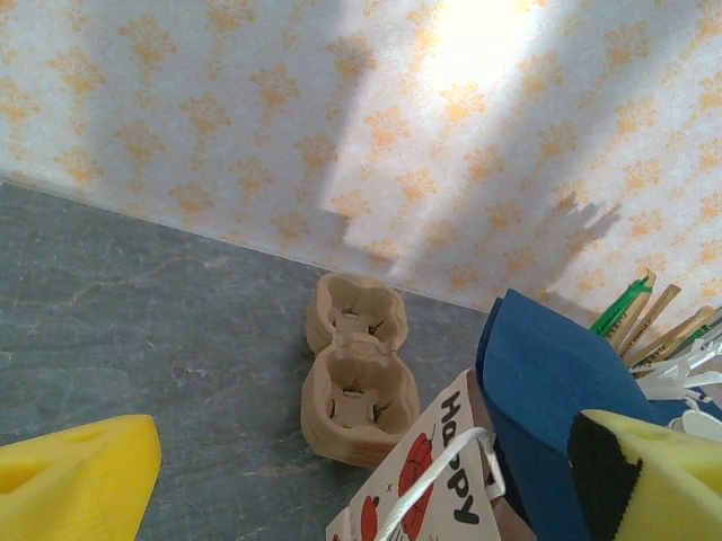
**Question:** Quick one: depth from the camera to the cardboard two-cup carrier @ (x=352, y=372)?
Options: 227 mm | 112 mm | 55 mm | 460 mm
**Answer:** 460 mm

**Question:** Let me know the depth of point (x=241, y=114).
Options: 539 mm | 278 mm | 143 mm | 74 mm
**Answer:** 539 mm

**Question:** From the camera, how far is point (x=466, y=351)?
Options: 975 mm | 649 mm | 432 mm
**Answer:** 649 mm

